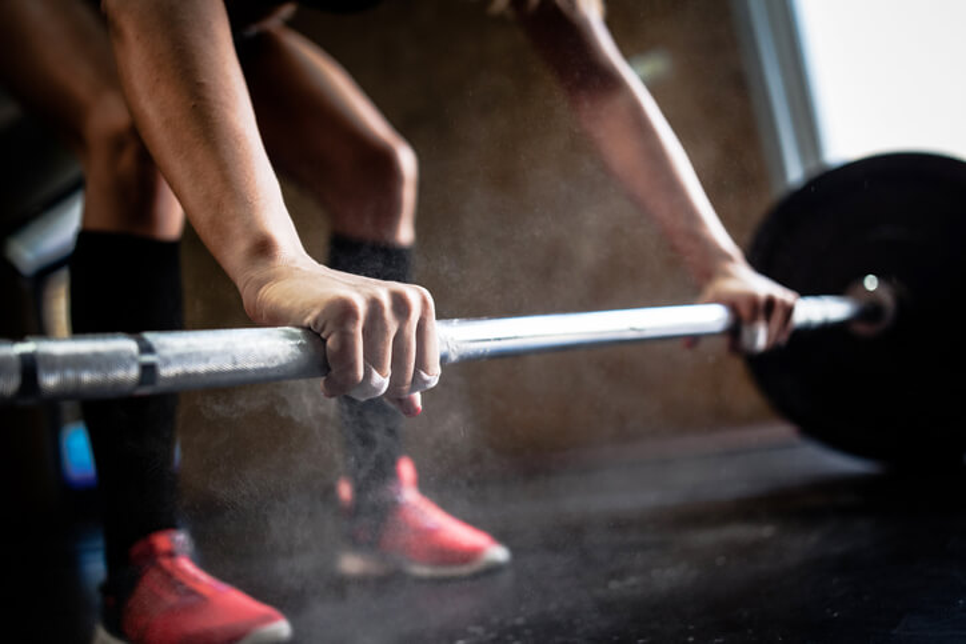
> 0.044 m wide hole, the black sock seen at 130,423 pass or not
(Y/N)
N
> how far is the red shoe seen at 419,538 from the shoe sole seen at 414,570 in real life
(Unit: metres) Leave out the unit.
0.04
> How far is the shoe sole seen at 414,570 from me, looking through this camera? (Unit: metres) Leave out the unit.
1.45
